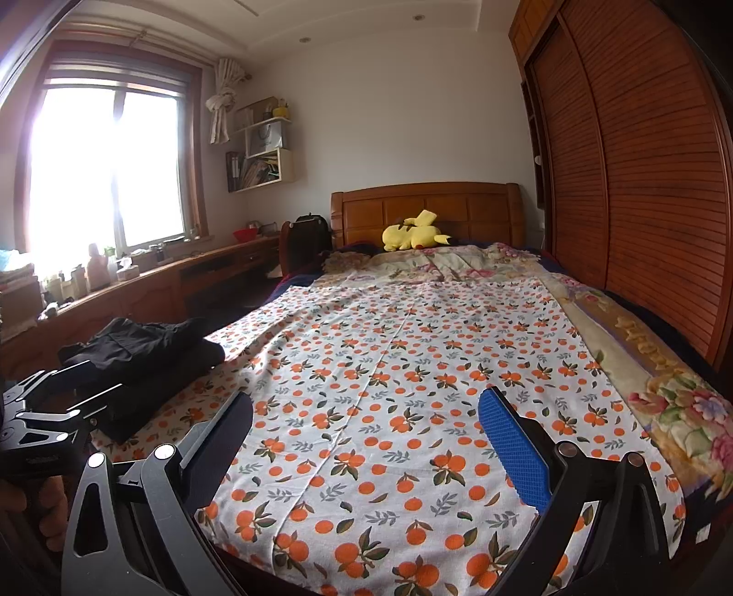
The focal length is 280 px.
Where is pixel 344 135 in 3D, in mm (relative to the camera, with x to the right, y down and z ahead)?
(-182, -1451, 1995)

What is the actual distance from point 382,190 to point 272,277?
1.05 meters

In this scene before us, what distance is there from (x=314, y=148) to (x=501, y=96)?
1645 mm

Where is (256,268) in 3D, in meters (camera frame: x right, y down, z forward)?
(-0.806, -0.316, 1.939)

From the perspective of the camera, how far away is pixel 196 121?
1561 millimetres

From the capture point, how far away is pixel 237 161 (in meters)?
2.03

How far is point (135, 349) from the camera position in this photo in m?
0.45

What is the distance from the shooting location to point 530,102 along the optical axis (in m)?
1.43

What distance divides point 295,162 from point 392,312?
6.225ft

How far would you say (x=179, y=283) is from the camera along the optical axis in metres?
1.26

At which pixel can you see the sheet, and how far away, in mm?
(389, 390), 538 mm

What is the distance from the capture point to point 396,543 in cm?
22.4

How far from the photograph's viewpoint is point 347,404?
0.51m

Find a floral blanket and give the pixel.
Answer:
(664, 376)

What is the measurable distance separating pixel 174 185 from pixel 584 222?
2.67m

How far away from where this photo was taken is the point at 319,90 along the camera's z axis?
187.2 cm

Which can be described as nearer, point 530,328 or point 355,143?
point 530,328

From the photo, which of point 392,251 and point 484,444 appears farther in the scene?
point 392,251

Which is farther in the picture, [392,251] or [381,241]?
[381,241]
